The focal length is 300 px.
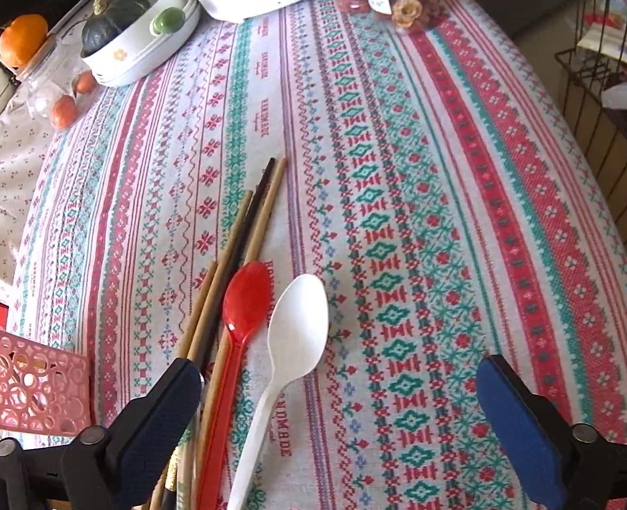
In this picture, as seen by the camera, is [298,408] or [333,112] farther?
[333,112]

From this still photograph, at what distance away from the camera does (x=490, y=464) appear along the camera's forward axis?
5.00 inches

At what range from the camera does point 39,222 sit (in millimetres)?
354

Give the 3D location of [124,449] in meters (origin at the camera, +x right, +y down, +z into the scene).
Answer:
(-0.046, 0.046, 0.067)

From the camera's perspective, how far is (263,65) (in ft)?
0.970

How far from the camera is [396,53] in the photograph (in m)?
0.245

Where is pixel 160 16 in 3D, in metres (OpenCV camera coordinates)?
(-0.170, -0.255, 0.292)

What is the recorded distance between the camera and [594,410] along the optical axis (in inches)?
4.49

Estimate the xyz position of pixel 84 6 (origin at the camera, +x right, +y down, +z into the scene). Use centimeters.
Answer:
(-41.4, -43.1, 40.6)

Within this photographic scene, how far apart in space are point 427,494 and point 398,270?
11.6 cm

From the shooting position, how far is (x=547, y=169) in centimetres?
16.6

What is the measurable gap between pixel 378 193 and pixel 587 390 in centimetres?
15.8

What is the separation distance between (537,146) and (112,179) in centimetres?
37.0

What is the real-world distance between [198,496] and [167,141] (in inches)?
11.47

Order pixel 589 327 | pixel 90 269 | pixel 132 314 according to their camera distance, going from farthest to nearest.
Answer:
pixel 90 269 → pixel 132 314 → pixel 589 327

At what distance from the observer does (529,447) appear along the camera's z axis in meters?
0.068

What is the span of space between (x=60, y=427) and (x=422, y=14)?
43.0 centimetres

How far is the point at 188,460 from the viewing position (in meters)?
0.178

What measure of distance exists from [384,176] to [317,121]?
0.074 meters

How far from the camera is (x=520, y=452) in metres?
0.072

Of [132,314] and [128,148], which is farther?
[128,148]

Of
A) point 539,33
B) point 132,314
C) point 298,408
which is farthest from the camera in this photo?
point 539,33

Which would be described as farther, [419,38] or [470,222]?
[419,38]
